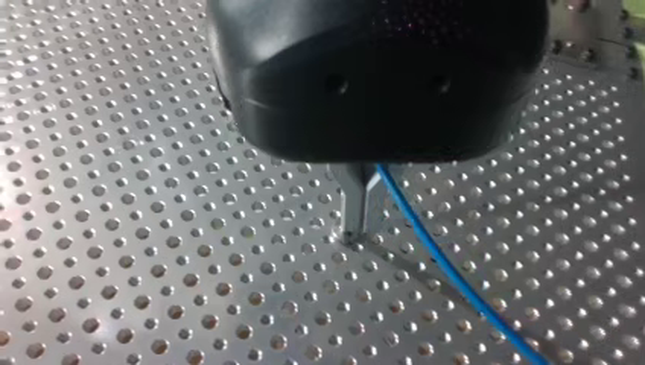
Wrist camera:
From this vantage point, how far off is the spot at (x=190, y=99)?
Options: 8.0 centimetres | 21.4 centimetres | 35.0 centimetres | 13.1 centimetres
35.0 centimetres

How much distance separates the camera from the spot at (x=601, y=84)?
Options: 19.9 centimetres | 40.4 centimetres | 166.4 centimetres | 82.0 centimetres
40.4 centimetres

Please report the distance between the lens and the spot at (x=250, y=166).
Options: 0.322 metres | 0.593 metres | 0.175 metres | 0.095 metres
0.322 metres

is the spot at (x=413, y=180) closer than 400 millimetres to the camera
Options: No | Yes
Yes

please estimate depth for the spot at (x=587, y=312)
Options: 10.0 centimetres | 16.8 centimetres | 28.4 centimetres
28.4 centimetres

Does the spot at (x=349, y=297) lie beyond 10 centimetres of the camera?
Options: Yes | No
Yes

